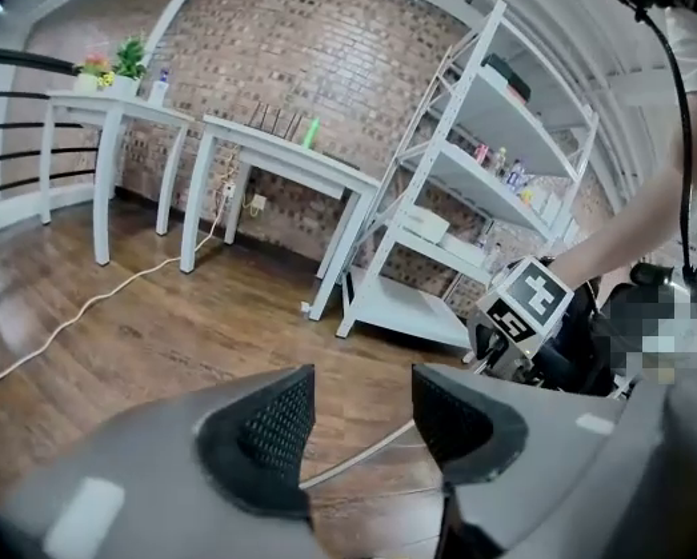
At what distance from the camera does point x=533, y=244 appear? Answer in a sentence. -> The picture puts point x=533, y=244 at a depth of 152.6 centimeters.
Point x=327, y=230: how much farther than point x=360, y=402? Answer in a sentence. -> Point x=327, y=230 is more remote from the camera than point x=360, y=402 by 68.1 centimeters.
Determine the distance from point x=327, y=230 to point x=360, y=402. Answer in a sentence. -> The distance of point x=327, y=230 from point x=360, y=402 is about 110.4 centimeters.
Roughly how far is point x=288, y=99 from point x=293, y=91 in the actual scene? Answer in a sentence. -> In the real scene, point x=288, y=99 and point x=293, y=91 are separated by 6.5 centimeters, point to point.
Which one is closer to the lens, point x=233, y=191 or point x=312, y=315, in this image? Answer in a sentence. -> From the camera's viewpoint, the closer of point x=233, y=191 and point x=312, y=315 is point x=312, y=315.
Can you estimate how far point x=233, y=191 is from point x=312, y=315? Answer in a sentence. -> The real-world distance between point x=312, y=315 and point x=233, y=191 is approximately 101.5 centimeters.
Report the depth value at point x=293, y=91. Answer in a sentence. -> The distance between the lens and point x=293, y=91 is 99.4 centimeters.
